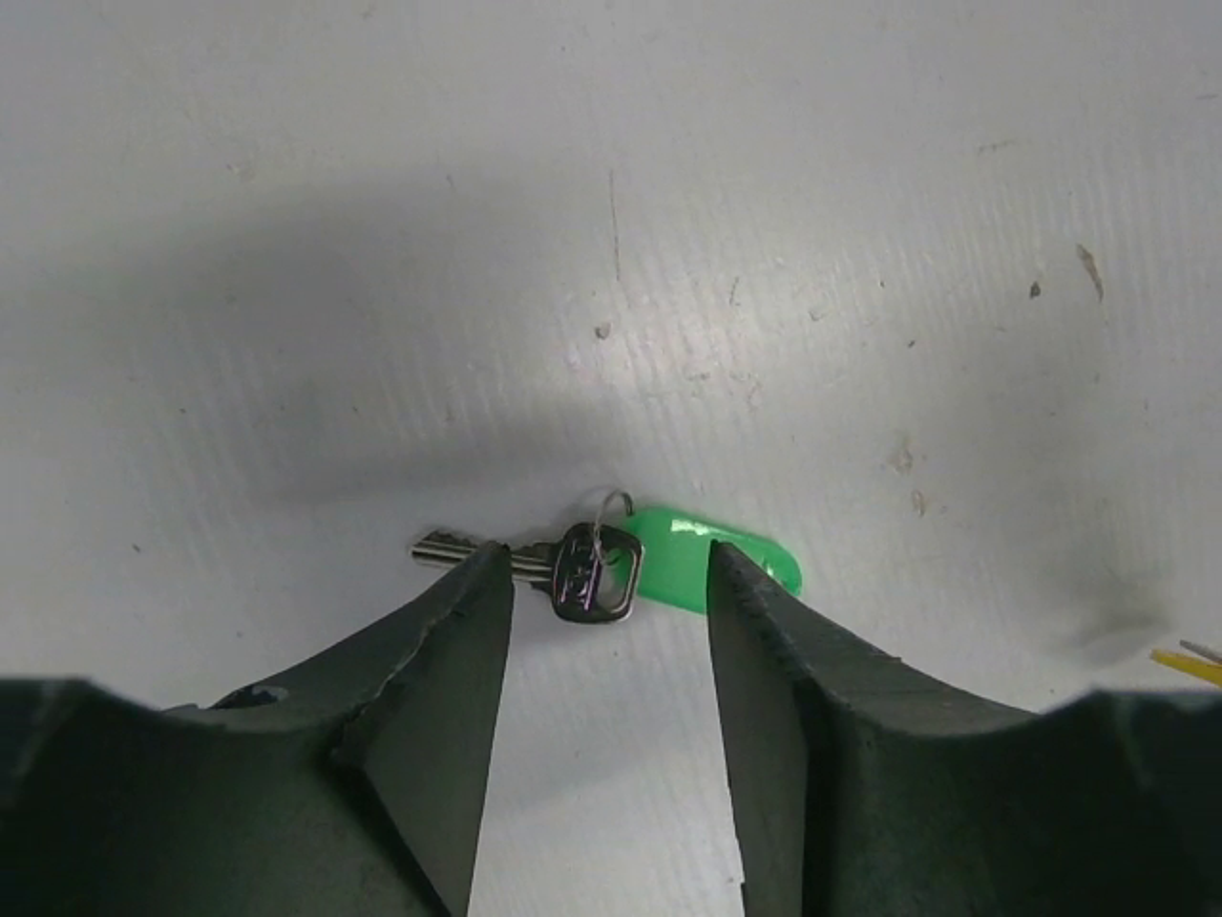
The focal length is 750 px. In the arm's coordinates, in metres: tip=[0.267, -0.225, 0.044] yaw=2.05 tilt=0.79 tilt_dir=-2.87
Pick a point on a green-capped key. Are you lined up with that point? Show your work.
Green-capped key: at (676, 539)
Going straight down, the gripper lands at: (592, 532)
Error right in the picture ≈ 0.021 m
Error up in the picture ≈ -0.002 m
Picture right, in the arm's axes = (cos(yaw), sin(yaw)) = (cos(2.05), sin(2.05)) = (-0.461, 0.887)
Picture up, in the arm's axes = (-sin(yaw), cos(yaw)) = (-0.887, -0.461)
Move = error right × picture right + error up × picture up = 0.021 × (-0.461, 0.887) + (-0.002) × (-0.887, -0.461) = (-0.008, 0.020) m
Target = tip + move = (0.267, -0.225) + (-0.008, 0.020) = (0.259, -0.205) m
Length of the move = √((-0.008)² + 0.020²) = 0.022 m
Lined up (within 0.02 m)? 0.022 ≥ 0.02, so no
